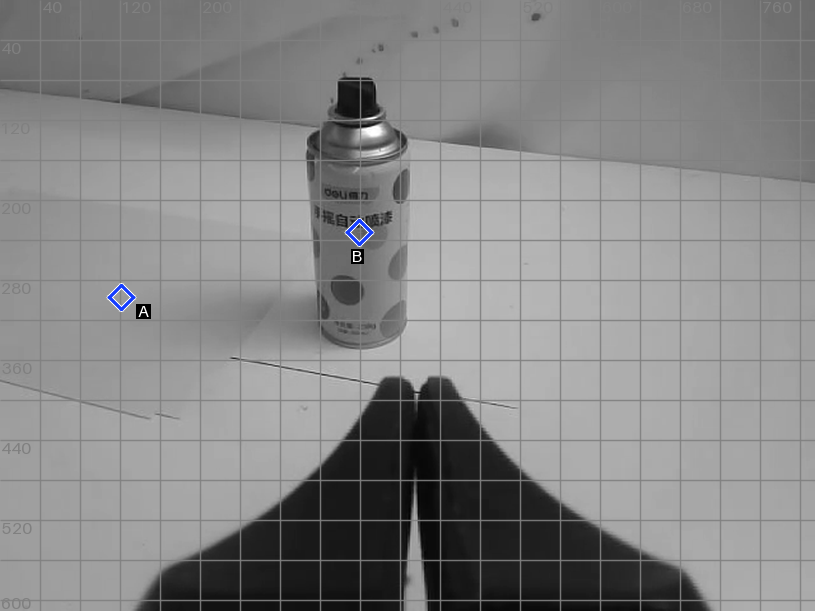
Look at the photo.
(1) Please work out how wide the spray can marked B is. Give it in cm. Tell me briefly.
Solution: Probably around 5.8cm.
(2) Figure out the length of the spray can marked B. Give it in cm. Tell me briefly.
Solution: I'd say 16.8cm.
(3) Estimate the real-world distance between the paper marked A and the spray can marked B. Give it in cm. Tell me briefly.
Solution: Somewhere around 20.0cm.
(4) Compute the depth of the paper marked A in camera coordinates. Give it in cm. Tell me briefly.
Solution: Somewhere near 45.0cm.
